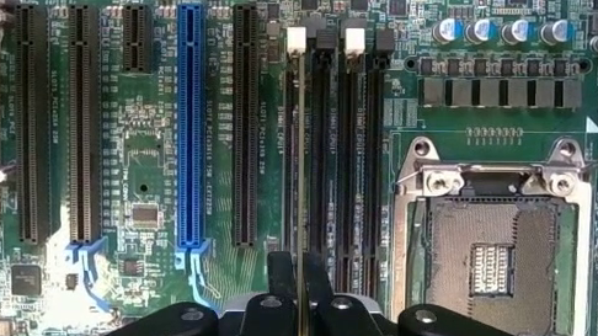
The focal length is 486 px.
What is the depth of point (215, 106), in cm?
18.7
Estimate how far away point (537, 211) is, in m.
0.185
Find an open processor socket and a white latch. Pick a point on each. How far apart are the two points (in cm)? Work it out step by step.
Open processor socket: pixel (487, 261), depth ≈ 18.6 cm
White latch: pixel (294, 39), depth ≈ 17.0 cm
Offset in the image plane ≈ 11.3 cm
Depth offset = 18.6 - 17.0 = 1.6 cm
Total distance = √(offset in the image plane² + depth offset²) = √(11.3² + 1.6²) = 11.4 cm
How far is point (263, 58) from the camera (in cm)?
18.6
